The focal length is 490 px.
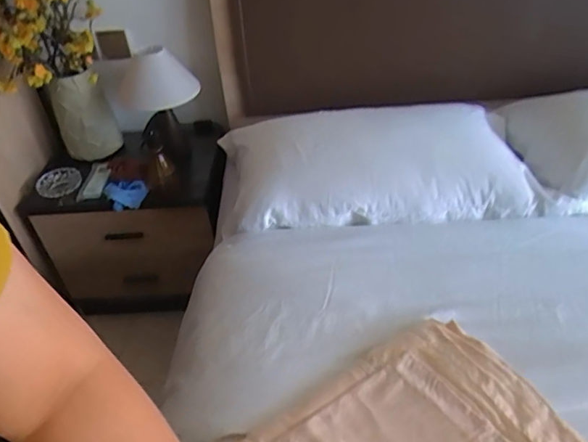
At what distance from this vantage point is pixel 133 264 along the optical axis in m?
1.520

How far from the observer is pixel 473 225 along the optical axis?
43.11 inches

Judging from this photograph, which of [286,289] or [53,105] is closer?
[286,289]

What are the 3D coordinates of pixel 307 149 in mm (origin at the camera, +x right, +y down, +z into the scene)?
(30, -164, 1139)

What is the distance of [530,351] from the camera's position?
0.839 m

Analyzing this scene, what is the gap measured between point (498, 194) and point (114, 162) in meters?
1.047

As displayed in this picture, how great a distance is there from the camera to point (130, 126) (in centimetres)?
158.5

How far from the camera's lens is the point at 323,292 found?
0.981 meters

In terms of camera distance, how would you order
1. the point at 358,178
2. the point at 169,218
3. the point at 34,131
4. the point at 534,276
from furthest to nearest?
the point at 34,131, the point at 169,218, the point at 358,178, the point at 534,276

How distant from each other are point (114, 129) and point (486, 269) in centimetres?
120.6

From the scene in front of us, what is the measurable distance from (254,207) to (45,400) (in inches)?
32.44

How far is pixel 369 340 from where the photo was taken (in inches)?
34.24

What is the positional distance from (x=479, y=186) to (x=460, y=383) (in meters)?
0.504

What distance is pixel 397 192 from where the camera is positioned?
1093mm

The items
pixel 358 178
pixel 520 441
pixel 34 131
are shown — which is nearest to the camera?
pixel 520 441

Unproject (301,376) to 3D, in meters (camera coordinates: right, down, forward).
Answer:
(0.012, 0.250, 0.794)

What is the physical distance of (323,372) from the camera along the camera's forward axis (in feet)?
2.625

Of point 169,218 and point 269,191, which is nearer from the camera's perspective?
point 269,191

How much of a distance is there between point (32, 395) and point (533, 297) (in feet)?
2.874

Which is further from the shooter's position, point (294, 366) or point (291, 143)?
point (291, 143)

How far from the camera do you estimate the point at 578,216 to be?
1.126m

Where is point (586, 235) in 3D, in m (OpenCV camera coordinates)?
(0.644, 0.032, 1.085)

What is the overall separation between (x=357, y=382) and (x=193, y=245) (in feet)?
2.562
